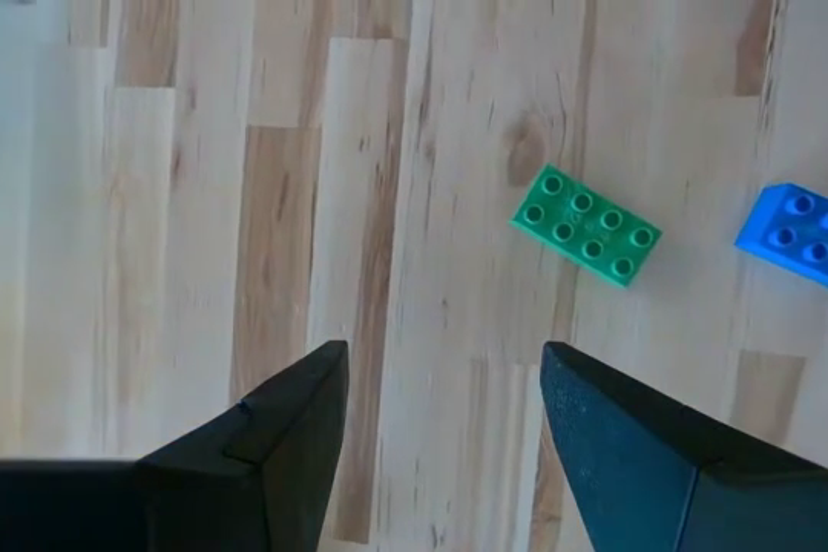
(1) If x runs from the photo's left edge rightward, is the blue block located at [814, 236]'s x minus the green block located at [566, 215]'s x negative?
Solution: no
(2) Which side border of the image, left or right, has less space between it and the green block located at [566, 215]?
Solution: right
